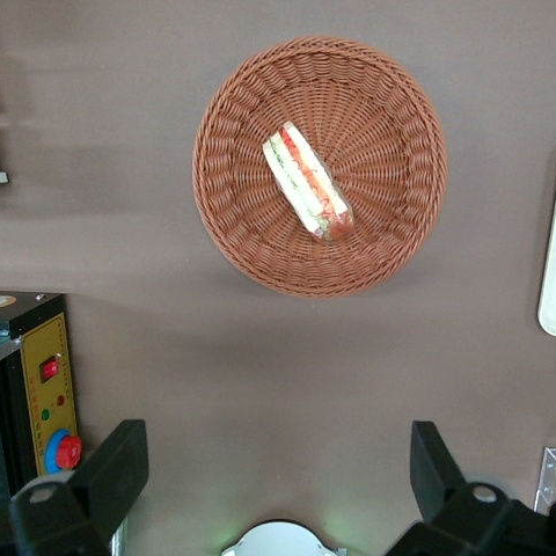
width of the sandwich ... 2 inches
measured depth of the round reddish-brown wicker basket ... 22 inches
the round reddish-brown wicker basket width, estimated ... 12 inches
